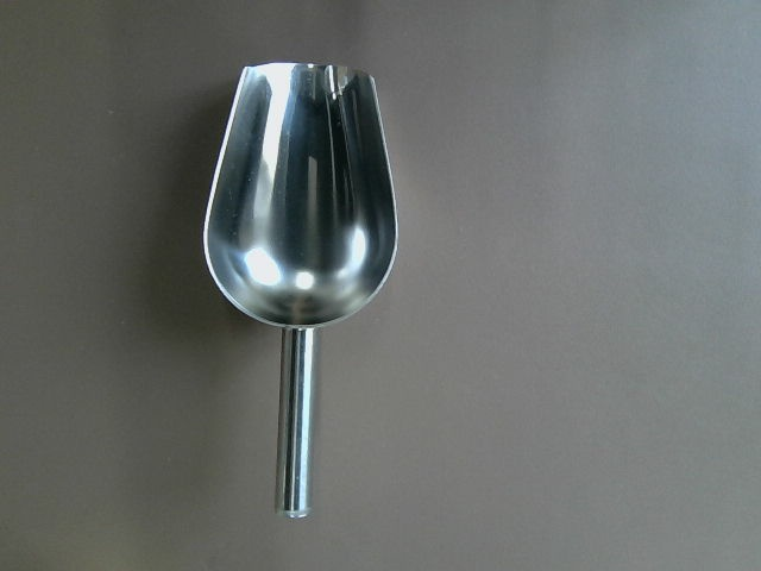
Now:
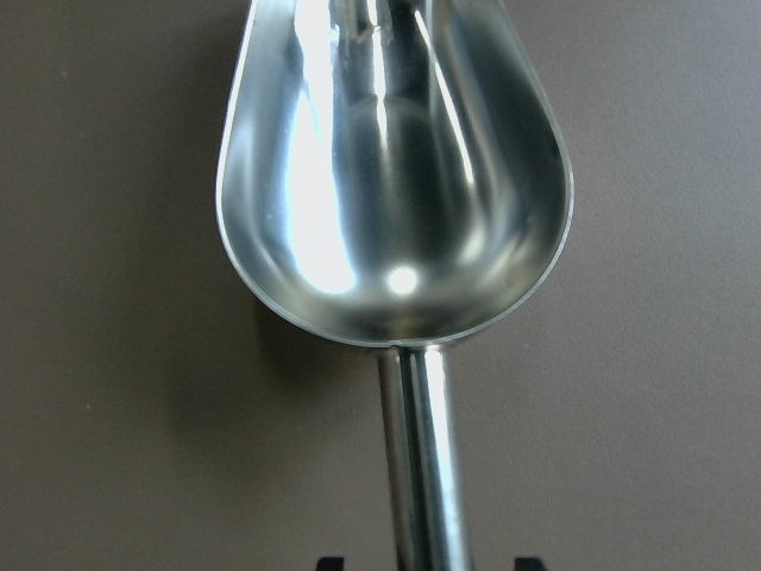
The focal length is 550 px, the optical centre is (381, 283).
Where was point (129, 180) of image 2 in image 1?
[150, 189]
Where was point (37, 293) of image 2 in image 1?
[93, 252]
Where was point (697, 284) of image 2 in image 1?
[482, 297]
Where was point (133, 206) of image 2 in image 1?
[153, 206]
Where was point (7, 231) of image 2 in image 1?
[74, 212]
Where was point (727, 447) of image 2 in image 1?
[479, 388]
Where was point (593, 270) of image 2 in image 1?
[424, 281]
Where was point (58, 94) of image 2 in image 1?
[107, 125]
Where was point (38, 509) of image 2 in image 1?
[92, 374]
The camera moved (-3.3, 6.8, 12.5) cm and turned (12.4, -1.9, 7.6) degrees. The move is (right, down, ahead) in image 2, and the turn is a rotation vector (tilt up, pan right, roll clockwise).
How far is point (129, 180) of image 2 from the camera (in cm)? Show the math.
Same point in image 1: (150, 189)
Lens distortion: small
Without the rotation = (150, 189) rotated by (-12.4, 1.9, -7.6) degrees = (170, 339)
Shift in y = 339 - 180 = 159 px
Pixels from centre = 339 - 283 = 56 px
Depth = (focal length * move down - pixels from centre * move ahead) / shift = (550 * 6.8 - 56 * 12.5) / 159 = (3740 - 700) / 159 = 3040 / 159 = 19.1 cm
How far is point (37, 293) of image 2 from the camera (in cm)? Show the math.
Same point in image 1: (93, 252)
Lens distortion: small
Without the rotation = (93, 252) rotated by (-12.4, 1.9, -7.6) degrees = (117, 409)
Shift in y = 409 - 293 = 116 px
Pixels from centre = 409 - 283 = 126 px
Depth = (focal length * move down - pixels from centre * move ahead) / shift = (550 * 6.8 - 126 * 12.5) / 116 = (3740 - 1575) / 116 = 2165 / 116 = 18.7 cm
